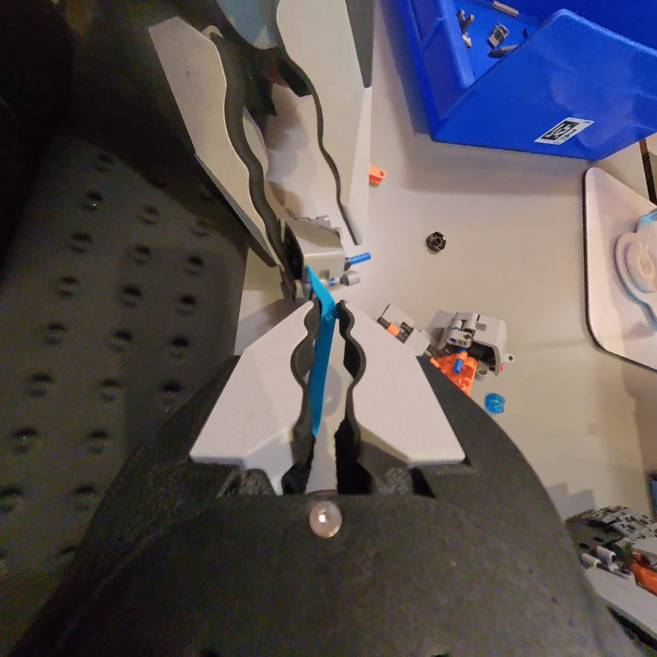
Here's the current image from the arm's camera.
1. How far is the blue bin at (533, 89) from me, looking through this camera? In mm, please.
203
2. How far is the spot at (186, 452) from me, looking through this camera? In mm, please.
64
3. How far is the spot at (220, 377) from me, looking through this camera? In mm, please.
85
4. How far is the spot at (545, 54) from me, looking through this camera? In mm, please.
175
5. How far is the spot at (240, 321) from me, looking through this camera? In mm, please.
168
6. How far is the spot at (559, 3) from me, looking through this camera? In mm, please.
328
